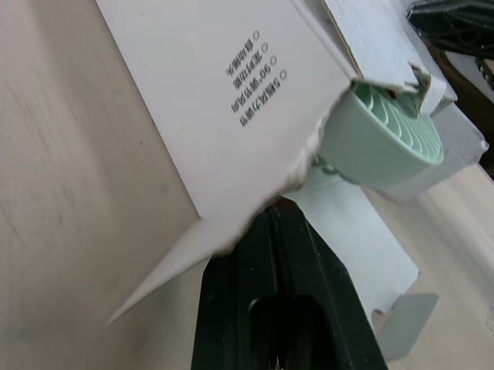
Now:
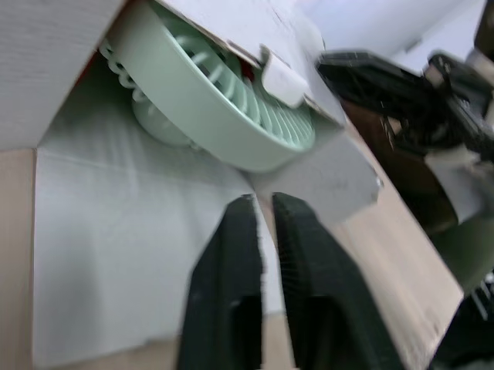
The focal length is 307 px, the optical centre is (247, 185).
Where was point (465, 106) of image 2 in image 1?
out of view
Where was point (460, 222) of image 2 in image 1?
out of view
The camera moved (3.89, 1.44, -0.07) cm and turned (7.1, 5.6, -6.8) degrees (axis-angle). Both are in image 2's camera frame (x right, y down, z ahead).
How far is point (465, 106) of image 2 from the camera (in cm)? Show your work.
In image 1: out of view, so can't triangulate
Estimated depth ≈ 18.2 cm
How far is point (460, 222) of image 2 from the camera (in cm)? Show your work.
In image 1: out of view, so can't triangulate
Estimated depth ≈ 81.6 cm
